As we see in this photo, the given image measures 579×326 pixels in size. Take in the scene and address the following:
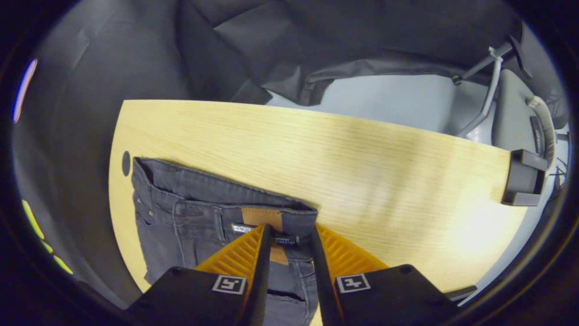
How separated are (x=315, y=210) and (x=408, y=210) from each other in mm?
74

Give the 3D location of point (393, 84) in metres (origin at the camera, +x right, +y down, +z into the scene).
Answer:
(0.568, -0.472, 0.817)

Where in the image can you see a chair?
[510,104]

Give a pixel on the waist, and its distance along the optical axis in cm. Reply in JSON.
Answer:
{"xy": [194, 210], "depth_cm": 16.1}

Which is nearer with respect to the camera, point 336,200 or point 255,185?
point 336,200

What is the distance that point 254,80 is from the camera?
2.882 feet

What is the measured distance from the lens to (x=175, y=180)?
17.0 cm

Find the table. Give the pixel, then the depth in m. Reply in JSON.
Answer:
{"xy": [381, 169], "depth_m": 0.129}

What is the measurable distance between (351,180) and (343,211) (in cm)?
2.8

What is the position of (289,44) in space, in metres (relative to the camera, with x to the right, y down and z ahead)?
(0.000, -0.586, 0.673)

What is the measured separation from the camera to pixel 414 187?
119mm

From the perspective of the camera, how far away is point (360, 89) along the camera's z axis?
87.0cm

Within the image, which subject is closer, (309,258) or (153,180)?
(309,258)

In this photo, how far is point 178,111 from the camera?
21.9 cm

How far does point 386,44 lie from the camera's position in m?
0.620

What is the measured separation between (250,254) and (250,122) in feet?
0.418

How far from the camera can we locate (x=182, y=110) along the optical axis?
0.703 feet

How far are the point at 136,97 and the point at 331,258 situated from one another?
635 millimetres

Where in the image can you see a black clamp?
(521, 177)

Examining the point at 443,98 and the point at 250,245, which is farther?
the point at 443,98

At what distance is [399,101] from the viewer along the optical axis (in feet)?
2.635
